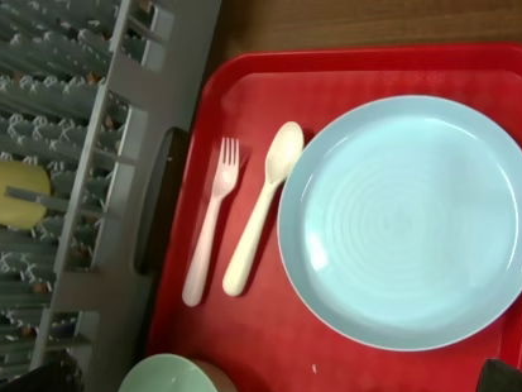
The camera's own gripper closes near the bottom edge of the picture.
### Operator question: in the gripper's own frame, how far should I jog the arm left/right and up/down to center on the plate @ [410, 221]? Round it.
9cm right, then 5cm down

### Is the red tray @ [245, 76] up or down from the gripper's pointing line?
Up

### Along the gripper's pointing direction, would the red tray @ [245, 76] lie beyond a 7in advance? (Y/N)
Y

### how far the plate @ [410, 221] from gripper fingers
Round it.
Roughly 23cm

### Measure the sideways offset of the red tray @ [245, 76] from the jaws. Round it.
3cm left

